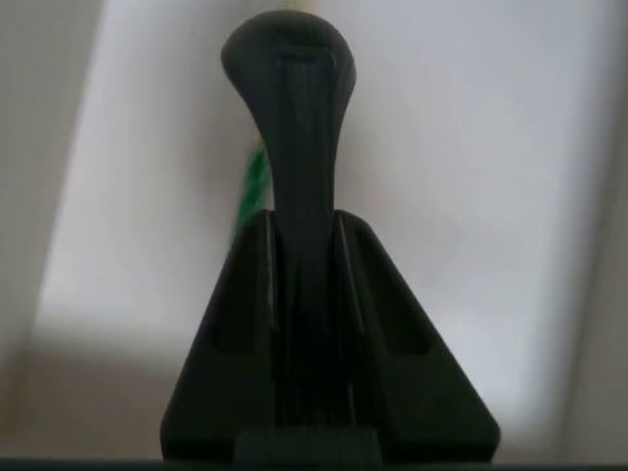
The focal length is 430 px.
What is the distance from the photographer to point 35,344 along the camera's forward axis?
0.25m

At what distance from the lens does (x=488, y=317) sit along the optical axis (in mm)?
276

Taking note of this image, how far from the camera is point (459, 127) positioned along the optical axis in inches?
11.03

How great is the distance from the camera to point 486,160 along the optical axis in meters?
0.28

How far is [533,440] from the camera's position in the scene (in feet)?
0.83

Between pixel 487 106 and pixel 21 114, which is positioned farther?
pixel 487 106

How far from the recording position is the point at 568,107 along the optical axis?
278mm

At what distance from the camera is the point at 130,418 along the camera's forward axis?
0.839ft

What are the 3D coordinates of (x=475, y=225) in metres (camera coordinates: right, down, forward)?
(0.101, -0.006, 0.283)

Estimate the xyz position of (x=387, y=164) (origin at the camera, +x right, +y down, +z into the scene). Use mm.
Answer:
(46, -45, 277)

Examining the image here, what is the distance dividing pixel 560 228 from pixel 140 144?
26.5cm

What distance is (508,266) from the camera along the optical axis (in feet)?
0.92

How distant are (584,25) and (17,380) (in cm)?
41.0

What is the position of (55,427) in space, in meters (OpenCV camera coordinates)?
(-0.163, 0.121, 0.254)

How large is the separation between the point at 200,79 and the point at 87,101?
0.236 feet

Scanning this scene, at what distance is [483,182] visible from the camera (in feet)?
0.93

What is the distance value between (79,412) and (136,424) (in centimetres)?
3.8

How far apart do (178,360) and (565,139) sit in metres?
0.27

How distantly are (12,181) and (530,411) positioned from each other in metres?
0.31
